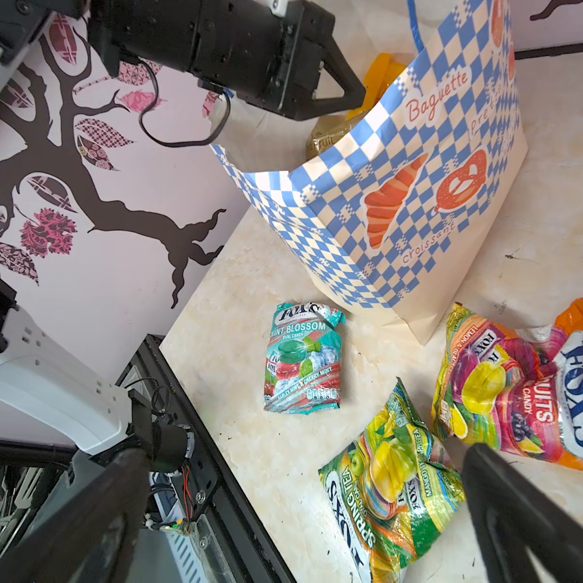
Prompt: Please determine whether the blue-and-white checked paper bag at (397, 280) exceeds 9 cm in straight-line distance from the gripper's fingertips.
Response: yes

Prompt: In which vertical direction, as seen in the image, should the gripper move to get farther from the green packet at (390, 482)?
Response: up

Prompt: In the frame, is the green packet at (390, 482) left or right of the gripper jaws?
Response: right

